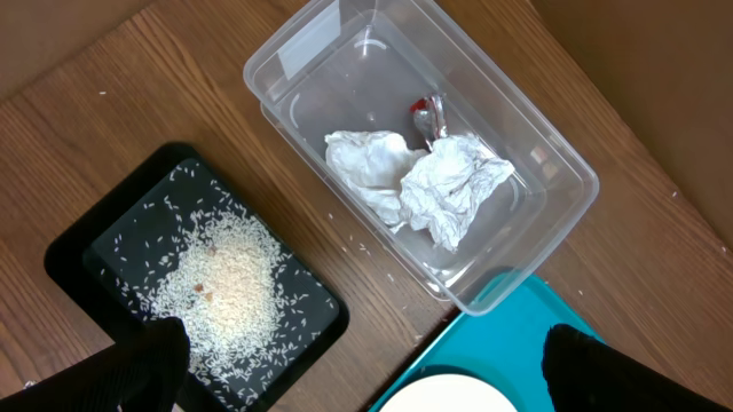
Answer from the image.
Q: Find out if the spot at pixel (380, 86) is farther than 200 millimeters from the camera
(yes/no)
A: yes
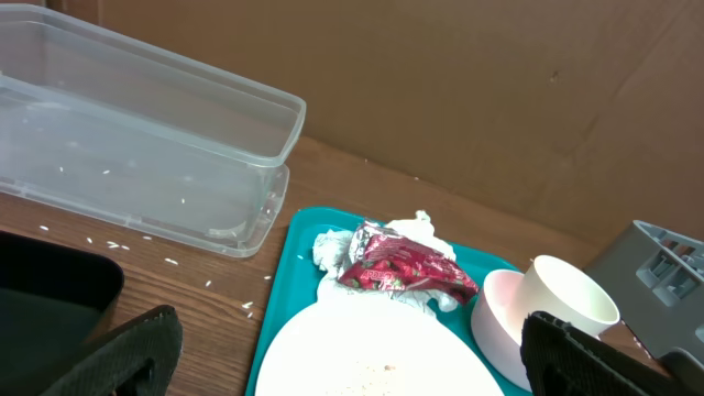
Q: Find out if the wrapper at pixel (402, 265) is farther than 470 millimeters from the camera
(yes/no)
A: no
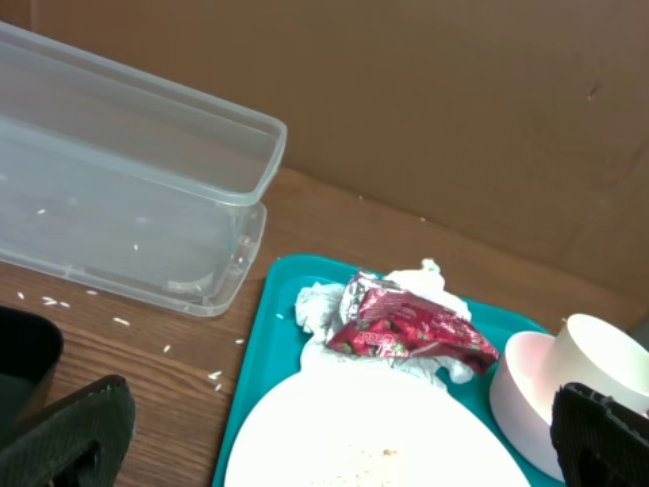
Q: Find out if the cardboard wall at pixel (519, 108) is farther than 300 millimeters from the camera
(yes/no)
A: yes
